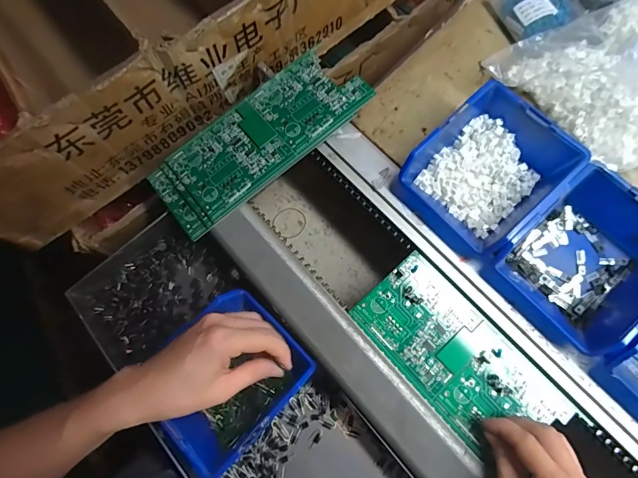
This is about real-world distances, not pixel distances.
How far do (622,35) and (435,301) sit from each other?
334 millimetres

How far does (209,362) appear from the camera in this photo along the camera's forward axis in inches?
10.89

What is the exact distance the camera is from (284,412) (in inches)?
15.31

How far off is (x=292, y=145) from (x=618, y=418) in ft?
1.28

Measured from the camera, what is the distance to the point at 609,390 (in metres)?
0.32

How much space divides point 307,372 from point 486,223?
0.23m

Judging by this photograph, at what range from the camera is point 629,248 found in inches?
13.75

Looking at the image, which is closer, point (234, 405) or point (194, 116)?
point (234, 405)

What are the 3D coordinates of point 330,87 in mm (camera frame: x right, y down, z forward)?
(13, -163, 401)

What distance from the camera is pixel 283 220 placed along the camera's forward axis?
50.8 centimetres

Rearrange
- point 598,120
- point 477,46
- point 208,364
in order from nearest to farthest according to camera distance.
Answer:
point 208,364 < point 598,120 < point 477,46

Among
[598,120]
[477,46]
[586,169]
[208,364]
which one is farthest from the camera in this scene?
[477,46]

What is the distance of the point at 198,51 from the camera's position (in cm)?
36.5

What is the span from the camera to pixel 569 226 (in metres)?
0.37

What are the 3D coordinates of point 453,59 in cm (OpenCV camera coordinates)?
(15.5, -20.7, 42.5)

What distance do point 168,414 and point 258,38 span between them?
0.37m

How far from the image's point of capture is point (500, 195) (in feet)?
1.23

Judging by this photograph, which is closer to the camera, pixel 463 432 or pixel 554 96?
pixel 463 432

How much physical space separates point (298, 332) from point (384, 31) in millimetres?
423

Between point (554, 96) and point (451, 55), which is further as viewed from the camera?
point (451, 55)

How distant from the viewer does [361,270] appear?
0.48 m

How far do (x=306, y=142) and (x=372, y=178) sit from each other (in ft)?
0.26

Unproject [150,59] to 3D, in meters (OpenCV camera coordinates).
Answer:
(-0.154, -0.165, 0.349)
